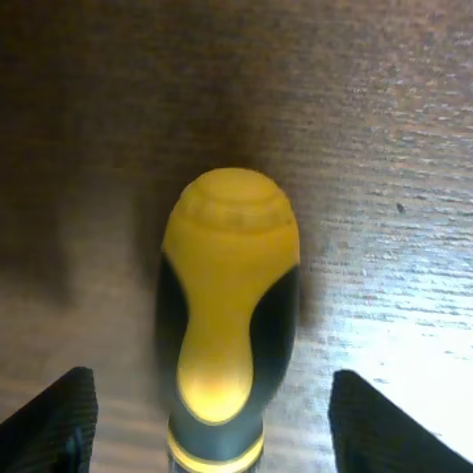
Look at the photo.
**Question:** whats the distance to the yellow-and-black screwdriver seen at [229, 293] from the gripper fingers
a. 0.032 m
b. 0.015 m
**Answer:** a

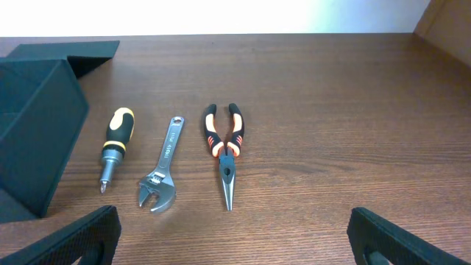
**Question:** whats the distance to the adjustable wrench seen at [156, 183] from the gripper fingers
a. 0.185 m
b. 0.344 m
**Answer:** a

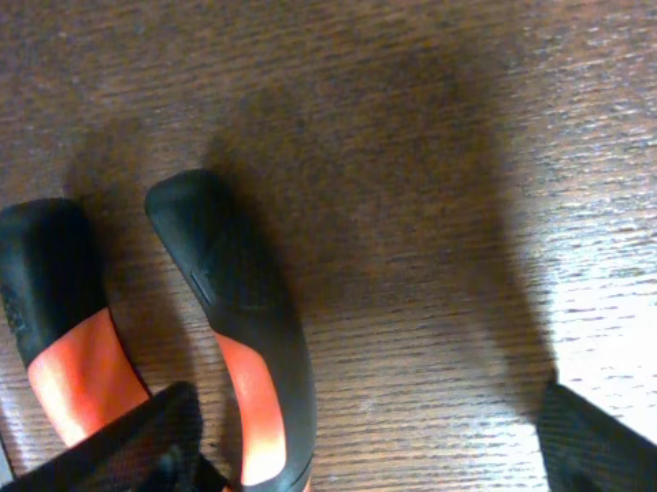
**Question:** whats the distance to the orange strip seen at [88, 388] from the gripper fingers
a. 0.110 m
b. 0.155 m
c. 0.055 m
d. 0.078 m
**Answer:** c

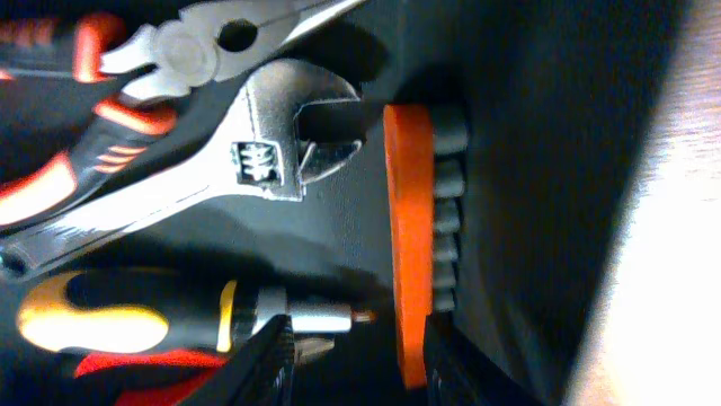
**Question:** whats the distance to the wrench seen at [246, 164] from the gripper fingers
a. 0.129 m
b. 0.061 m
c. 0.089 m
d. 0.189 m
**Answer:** b

